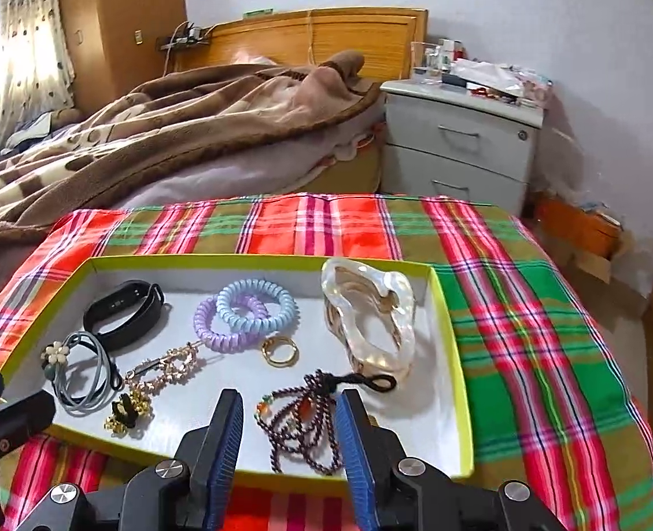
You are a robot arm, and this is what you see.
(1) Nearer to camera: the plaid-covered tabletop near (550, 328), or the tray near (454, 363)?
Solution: The tray.
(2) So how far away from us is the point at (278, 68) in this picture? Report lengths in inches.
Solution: 43.4 in.
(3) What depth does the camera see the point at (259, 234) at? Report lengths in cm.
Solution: 32.5 cm.
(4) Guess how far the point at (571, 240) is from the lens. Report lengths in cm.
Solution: 88.6 cm.
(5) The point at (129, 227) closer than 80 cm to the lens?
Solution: Yes.
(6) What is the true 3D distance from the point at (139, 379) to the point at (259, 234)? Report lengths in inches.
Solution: 6.9 in.
